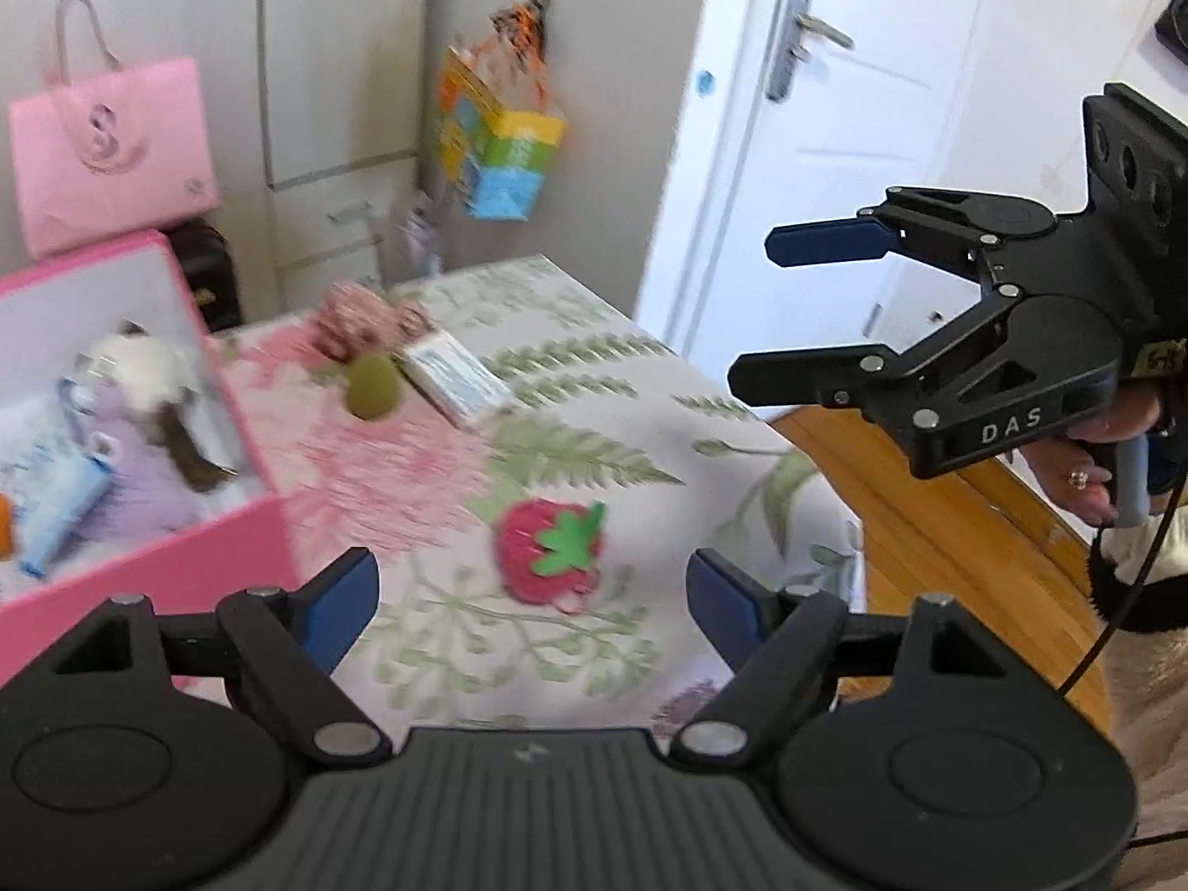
To find the purple plush at column 149, row 502 in the image after spotting the plush strawberry at column 549, row 544, should I look right or left?

Left.

Using pixel coordinates with the origin at the top-left corner, does the purple plush at column 149, row 502 have a larger x value than the plush strawberry at column 549, row 544?

No.

I want a half-size crop that includes the part of the pink box at column 0, row 343. Which half do I discard, left or right?

Right.

If you had to point to where the pink bag at column 111, row 155 is, would you point left or right of centre?

Left.

To hold on to the pink box at column 0, row 343 for as long as possible while panning, which way should the camera go, right or left?

Left.

